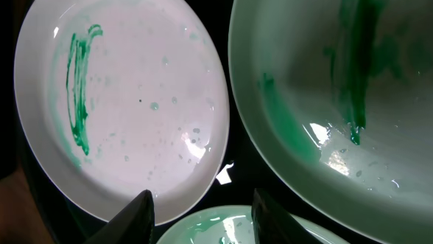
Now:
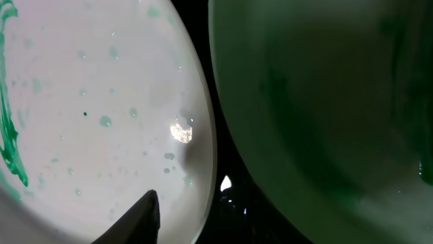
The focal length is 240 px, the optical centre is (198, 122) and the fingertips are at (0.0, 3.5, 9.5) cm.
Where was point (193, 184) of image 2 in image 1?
[211, 150]
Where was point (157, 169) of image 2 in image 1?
[187, 140]
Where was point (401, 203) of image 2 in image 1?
[342, 158]
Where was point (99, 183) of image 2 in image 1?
[144, 151]
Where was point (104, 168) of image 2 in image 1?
[148, 140]
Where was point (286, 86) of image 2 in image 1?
[273, 85]
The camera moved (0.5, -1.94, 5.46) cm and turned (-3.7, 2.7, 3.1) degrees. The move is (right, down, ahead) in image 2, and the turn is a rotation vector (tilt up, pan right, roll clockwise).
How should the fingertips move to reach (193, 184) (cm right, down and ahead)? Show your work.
Same point in image 1: (211, 150)
Lens distortion: small
With the camera's turn undone = (211, 150) rotated by (3.7, -2.7, -3.1) degrees = (201, 134)
Parallax in y = 134 - 184 = -50 px
Pixels from centre = 134 - 122 = 12 px
Depth = (focal length × move down - pixels from centre × move ahead) / parallax = (240 × (-1.94) - 12 × 5.46) / (-50) = (-465.6 - 65.52) / (-50) = -531.12 / (-50) = 10.6 cm
Right of the camera = (x - centre x) × depth / focal length = (193 - 198) × 10.6 / 240 = -0.2 cm
Down from the camera = (y - centre y) × depth / focal length = (184 - 122) × 10.6 / 240 = 2.7 cm
From the fingertips = (right, down, depth) - fingertips = (-0.2, 2.7, 10.6) - (0.0, 3.5, 9.5) = (-0.2, -0.8, 1.1) cm
Would the fingertips close on that exact spot? maybe
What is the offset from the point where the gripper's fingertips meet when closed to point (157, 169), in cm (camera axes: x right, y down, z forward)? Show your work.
Same point in image 1: (187, 140)
Lens distortion: small
With the camera's turn undone = (187, 140) rotated by (3.7, -2.7, -3.1) degrees = (176, 125)
Parallax in y = 125 - 169 = -44 px
Pixels from centre = 125 - 122 = 3 px
Depth = (focal length × move down - pixels from centre × move ahead) / parallax = (240 × (-1.94) - 3 × 5.46) / (-44) = (-465.6 - 16.38) / (-44) = -481.98 / (-44) = 11.0 cm
Right of the camera = (x - centre x) × depth / focal length = (157 - 198) × 11.0 / 240 = -1.9 cm
Down from the camera = (y - centre y) × depth / focal length = (169 - 122) × 11.0 / 240 = 2.2 cm
From the fingertips = (right, down, depth) - fingertips = (-1.9, 2.2, 11.0) - (0.0, 3.5, 9.5) = (-1.9, -1.3, 1.5) cm
Would the fingertips close on that exact spot? no
